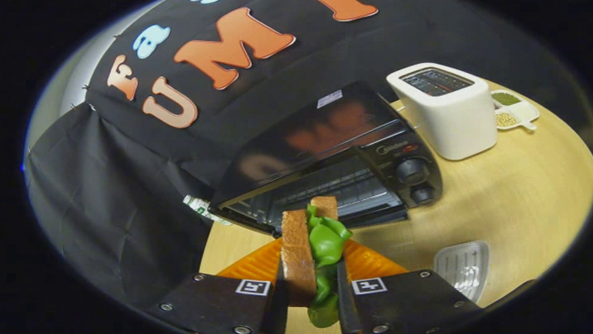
Looking at the orange ridged plate at pixel 370,262 and the white toaster at pixel 445,108, the camera sits closer to the orange ridged plate.
Taking depth into account, the orange ridged plate at pixel 370,262 and the black toaster oven at pixel 336,155 are 5 inches apart.
Between the black toaster oven at pixel 336,155 and the sandwich at pixel 312,253, the one more in the foreground is the sandwich.
The offset in depth of point 293,169 relative to point 261,284 is 6 inches.
The depth at point 316,160 is 8 inches.
Of the two, point 450,174 and point 311,239, the farther is point 450,174.
In this image, the depth of point 469,167 is roughly 9 inches.
